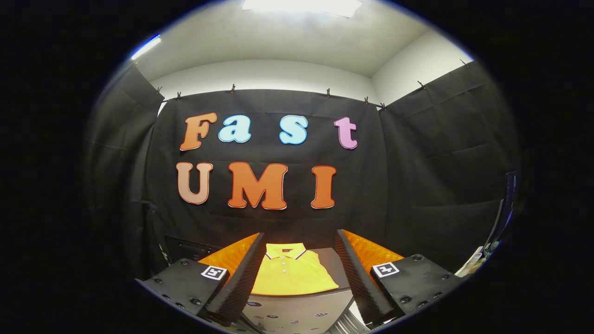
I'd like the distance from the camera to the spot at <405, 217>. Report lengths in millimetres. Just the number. 870
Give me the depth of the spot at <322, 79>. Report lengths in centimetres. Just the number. 175.5
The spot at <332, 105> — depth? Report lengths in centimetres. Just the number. 115.3
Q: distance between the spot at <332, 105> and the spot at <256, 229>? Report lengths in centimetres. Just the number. 124.0
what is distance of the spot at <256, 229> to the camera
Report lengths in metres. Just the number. 0.885
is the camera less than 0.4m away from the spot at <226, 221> No
